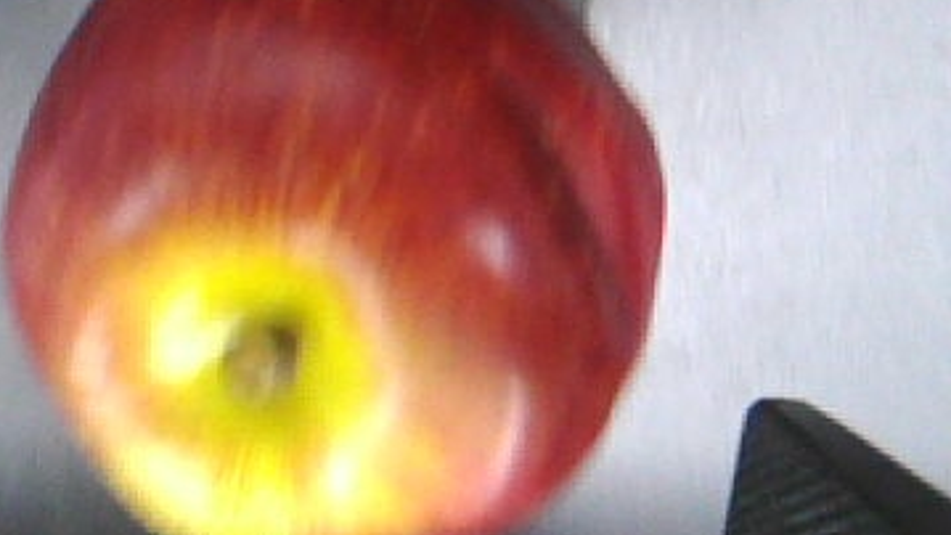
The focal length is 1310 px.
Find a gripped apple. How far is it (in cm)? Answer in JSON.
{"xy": [337, 199], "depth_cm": 12.1}
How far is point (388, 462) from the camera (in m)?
0.13
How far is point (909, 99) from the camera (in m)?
0.19
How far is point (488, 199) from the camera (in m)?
0.12
